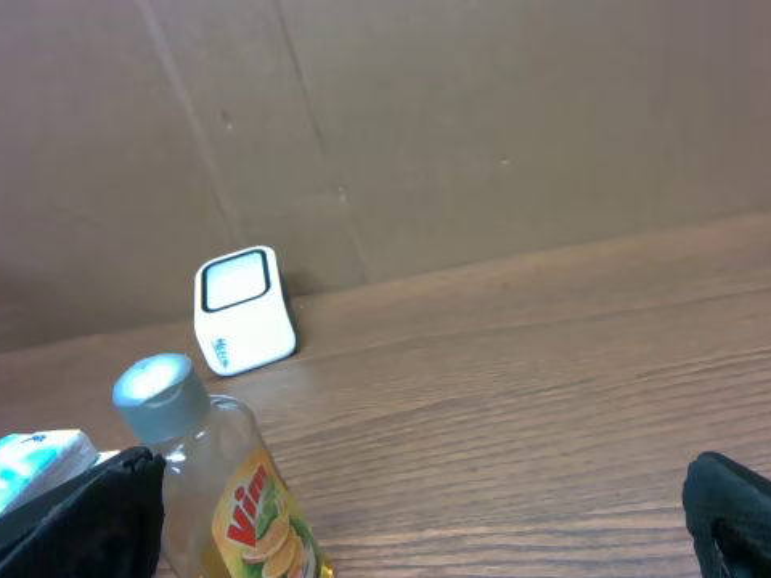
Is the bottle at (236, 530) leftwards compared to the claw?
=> yep
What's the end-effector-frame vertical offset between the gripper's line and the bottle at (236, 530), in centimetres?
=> down 11.5 centimeters
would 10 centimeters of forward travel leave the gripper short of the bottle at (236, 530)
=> nope
